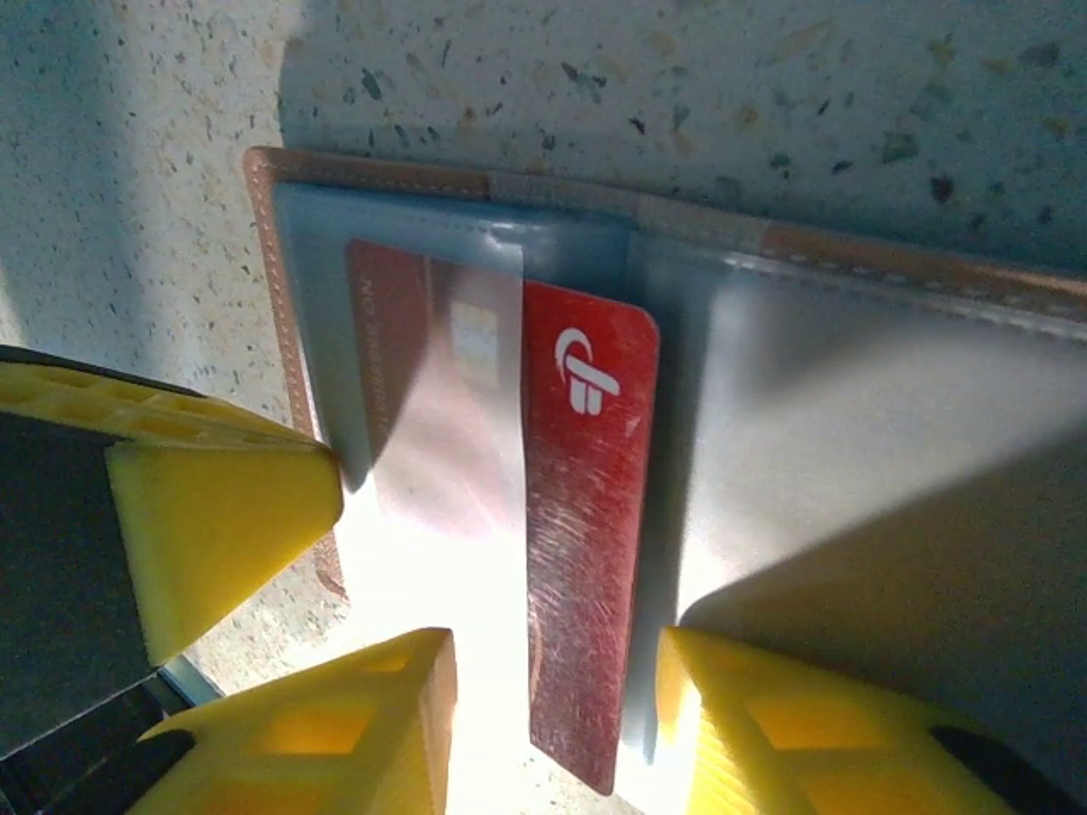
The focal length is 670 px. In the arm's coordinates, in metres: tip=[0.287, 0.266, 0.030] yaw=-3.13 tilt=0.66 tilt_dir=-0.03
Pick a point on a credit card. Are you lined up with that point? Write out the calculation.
Credit card: at (586, 561)
Where the gripper would land if lowered straight down: (590, 627)
Offset right in the image ≈ -0.001 m
Offset up in the image ≈ 0.012 m
Image right, in the arm's axes = (cos(yaw), sin(yaw)) = (cos(-3.13), sin(-3.13)) = (-1.000, -0.012)
Image up, in the arm's axes = (-sin(yaw), cos(yaw)) = (0.012, -1.000)
Move = offset right * image right + offset up * image up = -0.001 * (-1.000, -0.012) + 0.012 * (0.012, -1.000) = (0.001, -0.012) m
Goal = tip + move = (0.287, 0.266) + (0.001, -0.012) = (0.288, 0.254) m
Length of the move = sqrt(0.001^2 + (-0.012)^2) = 0.012 m
Lined up (within 0.02 m)? 0.012 < 0.02, so yes
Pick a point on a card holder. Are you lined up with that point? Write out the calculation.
Card holder: at (848, 427)
Where the gripper would land if lowered straight down: (590, 627)
Offset right in the image ≈ 0.028 m
Offset up in the image ≈ 0.039 m
Image right, in the arm's axes = (cos(yaw), sin(yaw)) = (cos(-3.13), sin(-3.13)) = (-1.000, -0.012)
Image up, in the arm's axes = (-sin(yaw), cos(yaw)) = (0.012, -1.000)
Move = offset right * image right + offset up * image up = 0.028 * (-1.000, -0.012) + 0.039 * (0.012, -1.000) = (-0.028, -0.039) m
Goal = tip + move = (0.287, 0.266) + (-0.028, -0.039) = (0.259, 0.227) m
Length of the move = sqrt((-0.028)^2 + (-0.039)^2) = 0.048 m
Lined up (within 0.02 m)? 0.048 >= 0.02, so no
